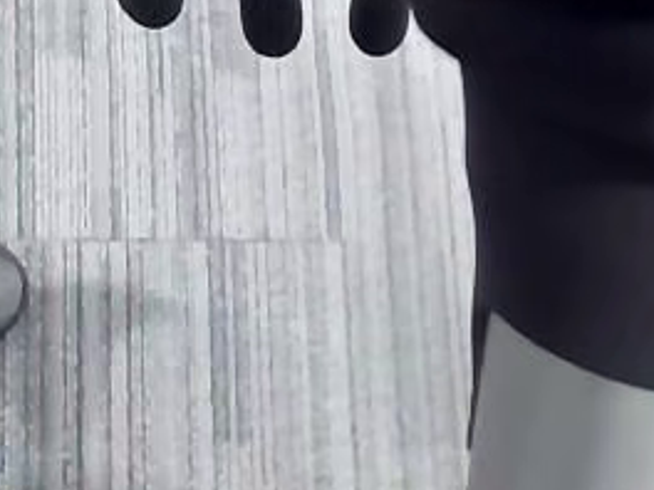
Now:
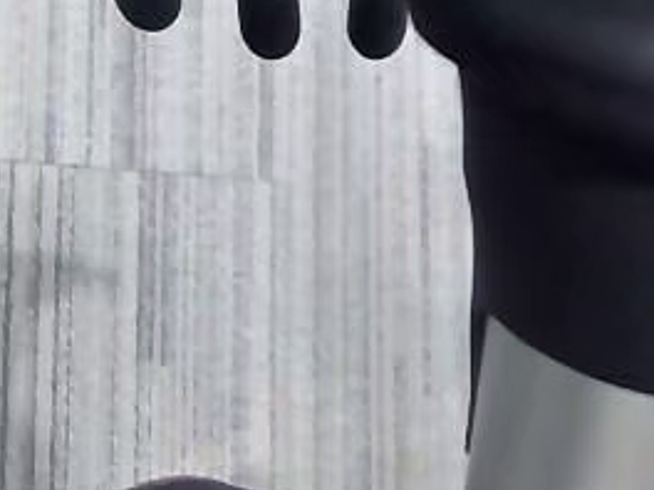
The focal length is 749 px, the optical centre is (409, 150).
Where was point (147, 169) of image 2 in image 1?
[213, 238]
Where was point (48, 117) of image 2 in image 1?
[111, 192]
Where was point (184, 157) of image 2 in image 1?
[250, 222]
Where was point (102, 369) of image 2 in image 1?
[178, 455]
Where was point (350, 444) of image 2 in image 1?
out of view
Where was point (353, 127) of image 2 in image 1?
[421, 179]
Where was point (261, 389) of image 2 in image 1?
[344, 467]
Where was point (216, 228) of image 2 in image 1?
[287, 296]
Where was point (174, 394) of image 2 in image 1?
[254, 477]
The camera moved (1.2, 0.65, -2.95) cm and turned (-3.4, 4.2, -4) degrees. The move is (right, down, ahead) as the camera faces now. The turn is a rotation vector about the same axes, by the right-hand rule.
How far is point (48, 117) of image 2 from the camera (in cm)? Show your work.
Same point in image 1: (111, 192)
Lens distortion: small
With the camera's turn undone = (111, 192) rotated by (3.4, -4.2, 4) degrees = (45, 125)
Parallax in y = 125 − 117 = 8 px, too small to triangulate
Depth ≈ 50.1 cm
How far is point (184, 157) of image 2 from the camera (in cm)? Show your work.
Same point in image 1: (250, 222)
Lens distortion: small
With the camera's turn undone = (250, 222) rotated by (3.4, -4.2, 4) degrees = (189, 165)
Parallax in y = 165 − 157 = 8 px, too small to triangulate
Depth ≈ 54.5 cm
